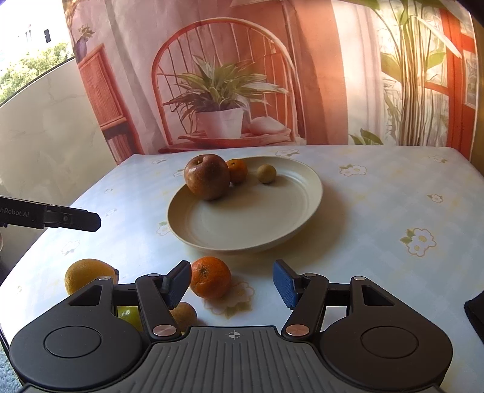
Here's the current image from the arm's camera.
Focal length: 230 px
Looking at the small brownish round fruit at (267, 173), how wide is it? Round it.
3 centimeters.
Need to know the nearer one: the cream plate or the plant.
The cream plate.
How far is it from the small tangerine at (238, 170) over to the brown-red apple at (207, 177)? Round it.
6 centimeters.
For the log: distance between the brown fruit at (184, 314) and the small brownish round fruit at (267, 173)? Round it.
22 centimeters.
